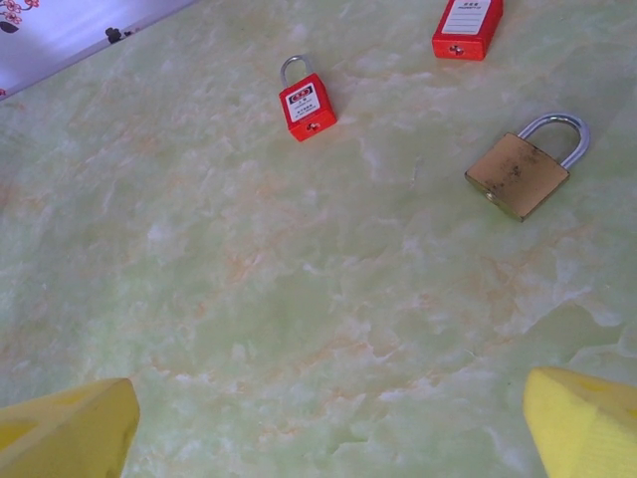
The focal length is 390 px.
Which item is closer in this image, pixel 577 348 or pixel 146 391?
pixel 577 348

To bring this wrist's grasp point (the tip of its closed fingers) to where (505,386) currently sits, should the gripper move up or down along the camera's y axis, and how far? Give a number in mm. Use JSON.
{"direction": "down", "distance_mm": 50}

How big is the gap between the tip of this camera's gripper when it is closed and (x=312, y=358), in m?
0.20

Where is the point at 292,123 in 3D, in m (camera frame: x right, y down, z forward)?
(-0.025, -0.098, 0.330)

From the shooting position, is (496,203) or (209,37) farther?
(209,37)

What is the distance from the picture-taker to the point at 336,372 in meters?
0.27

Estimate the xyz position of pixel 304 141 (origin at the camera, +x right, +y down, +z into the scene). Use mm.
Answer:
(-15, -86, 343)

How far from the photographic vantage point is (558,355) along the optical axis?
0.22m

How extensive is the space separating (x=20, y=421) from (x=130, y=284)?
1.119 feet

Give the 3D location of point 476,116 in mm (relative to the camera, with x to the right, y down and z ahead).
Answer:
(113, -90, 282)

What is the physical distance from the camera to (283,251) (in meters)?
0.32

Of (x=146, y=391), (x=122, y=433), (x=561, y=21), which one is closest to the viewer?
(x=122, y=433)

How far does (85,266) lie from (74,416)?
41.1 centimetres

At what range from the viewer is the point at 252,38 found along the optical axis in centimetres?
41.6

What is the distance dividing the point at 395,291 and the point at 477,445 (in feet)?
0.34

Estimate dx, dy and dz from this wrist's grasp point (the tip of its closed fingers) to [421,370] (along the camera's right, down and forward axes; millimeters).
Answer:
(62, 47, 154)

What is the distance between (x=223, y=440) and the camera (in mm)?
291

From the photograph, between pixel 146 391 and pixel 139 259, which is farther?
pixel 139 259

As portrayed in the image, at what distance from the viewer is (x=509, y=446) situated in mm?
216

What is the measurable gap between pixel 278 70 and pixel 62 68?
432 millimetres

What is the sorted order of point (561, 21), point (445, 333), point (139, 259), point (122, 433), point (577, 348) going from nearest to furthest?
point (122, 433)
point (577, 348)
point (445, 333)
point (561, 21)
point (139, 259)

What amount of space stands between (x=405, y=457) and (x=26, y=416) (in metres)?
0.22

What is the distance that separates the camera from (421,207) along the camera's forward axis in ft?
0.92

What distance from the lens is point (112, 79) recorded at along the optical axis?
51.7 cm

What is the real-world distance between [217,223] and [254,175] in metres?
0.06

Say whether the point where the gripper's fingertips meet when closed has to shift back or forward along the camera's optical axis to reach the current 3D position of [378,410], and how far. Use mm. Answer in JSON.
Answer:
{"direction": "forward", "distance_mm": 158}

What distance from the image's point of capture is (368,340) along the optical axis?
268mm
